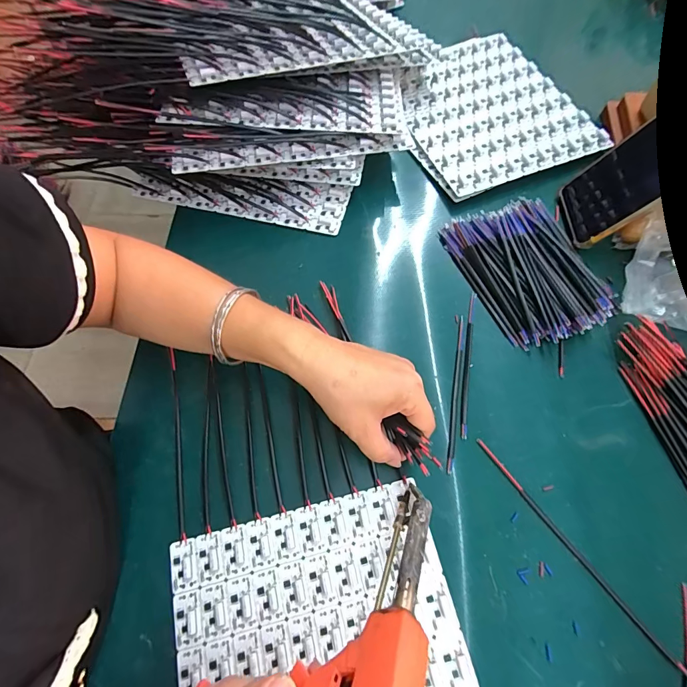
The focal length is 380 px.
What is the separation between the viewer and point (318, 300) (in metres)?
0.382

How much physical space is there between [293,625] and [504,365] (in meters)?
0.270

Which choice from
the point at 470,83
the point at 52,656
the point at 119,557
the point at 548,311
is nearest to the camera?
the point at 52,656

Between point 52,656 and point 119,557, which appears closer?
point 52,656

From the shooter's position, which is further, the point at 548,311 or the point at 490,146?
the point at 490,146

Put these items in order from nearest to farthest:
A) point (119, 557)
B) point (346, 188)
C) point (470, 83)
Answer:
point (119, 557), point (346, 188), point (470, 83)

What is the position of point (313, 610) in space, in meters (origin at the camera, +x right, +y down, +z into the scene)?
(-0.022, 0.195, 0.280)

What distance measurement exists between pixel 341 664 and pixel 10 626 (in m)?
0.150

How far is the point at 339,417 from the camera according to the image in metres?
0.274

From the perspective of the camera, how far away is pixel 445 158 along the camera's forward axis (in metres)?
0.427

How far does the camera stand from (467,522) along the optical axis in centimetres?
29.8

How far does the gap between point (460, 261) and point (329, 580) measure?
309 millimetres

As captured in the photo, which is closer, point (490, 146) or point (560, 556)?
point (560, 556)

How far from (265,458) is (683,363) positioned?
1.176 feet

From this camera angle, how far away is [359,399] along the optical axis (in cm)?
26.7

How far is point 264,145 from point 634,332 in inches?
15.20

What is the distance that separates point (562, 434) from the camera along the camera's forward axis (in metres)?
0.326

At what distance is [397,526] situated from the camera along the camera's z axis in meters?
0.274

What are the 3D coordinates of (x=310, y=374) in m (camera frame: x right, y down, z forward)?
(-0.023, 0.022, 0.268)

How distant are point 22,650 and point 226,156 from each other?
378mm

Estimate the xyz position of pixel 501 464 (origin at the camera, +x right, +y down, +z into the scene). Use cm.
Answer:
(13.1, 10.1, 31.8)

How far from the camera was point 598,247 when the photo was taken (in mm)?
392

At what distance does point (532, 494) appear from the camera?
307 millimetres
